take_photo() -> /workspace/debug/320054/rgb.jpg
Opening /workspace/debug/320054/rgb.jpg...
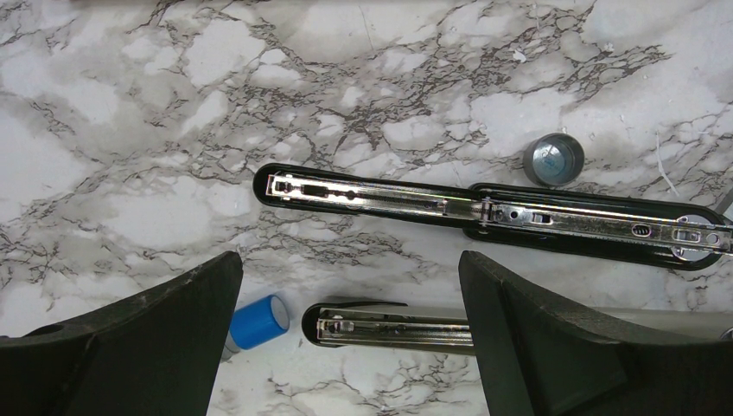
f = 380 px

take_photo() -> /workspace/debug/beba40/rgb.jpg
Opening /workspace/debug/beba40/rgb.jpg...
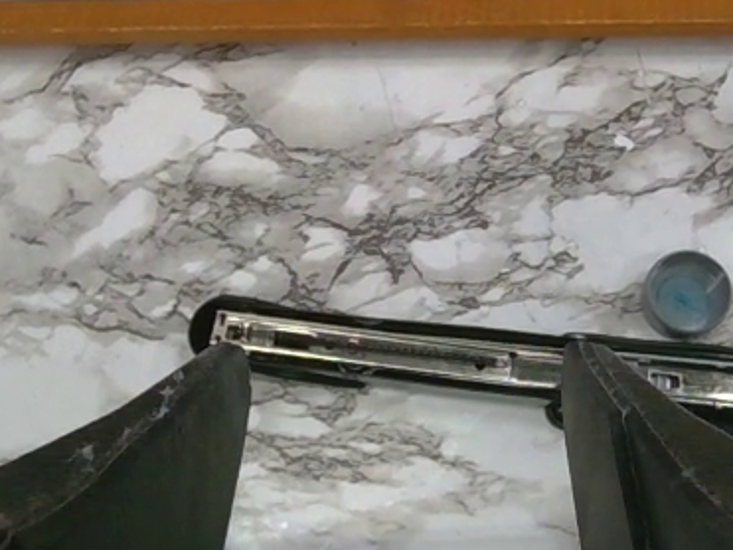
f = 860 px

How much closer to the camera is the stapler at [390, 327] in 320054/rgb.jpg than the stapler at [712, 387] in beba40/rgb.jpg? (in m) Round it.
0.07 m
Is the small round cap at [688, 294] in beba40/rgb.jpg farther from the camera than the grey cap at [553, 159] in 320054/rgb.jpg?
Yes
